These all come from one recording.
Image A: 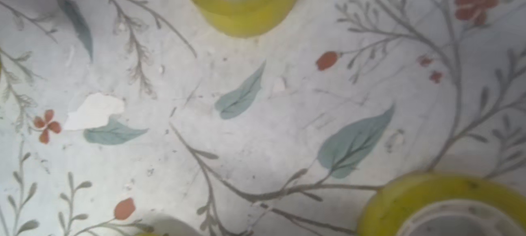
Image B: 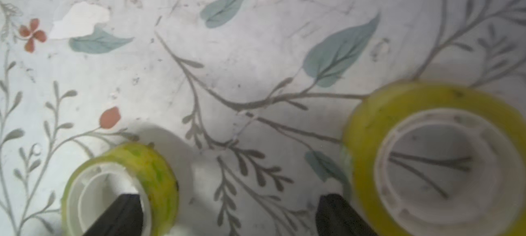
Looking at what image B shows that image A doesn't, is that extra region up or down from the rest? down
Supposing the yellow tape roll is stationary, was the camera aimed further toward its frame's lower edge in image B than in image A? yes
